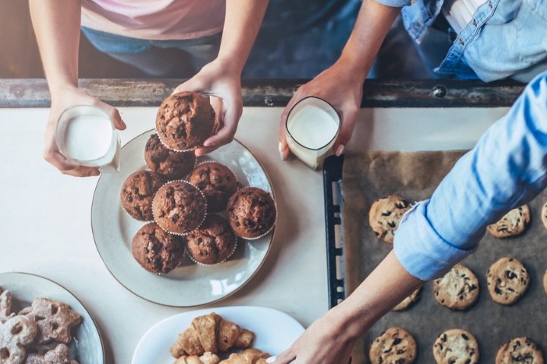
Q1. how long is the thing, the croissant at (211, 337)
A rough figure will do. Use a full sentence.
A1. Based on the photo, the length of the croissant at (211, 337) is estimated at 11 cm.

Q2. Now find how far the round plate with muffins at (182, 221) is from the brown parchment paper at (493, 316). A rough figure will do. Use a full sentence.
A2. The actual distance between the brown parchment paper at (493, 316) and the round plate with muffins at (182, 221) is close to 45 cm.

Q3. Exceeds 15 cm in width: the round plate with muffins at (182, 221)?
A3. Yes.

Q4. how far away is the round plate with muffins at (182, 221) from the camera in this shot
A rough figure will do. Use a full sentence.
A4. The z-distance from the camera to the round plate with muffins at (182, 221) is 108 cm.

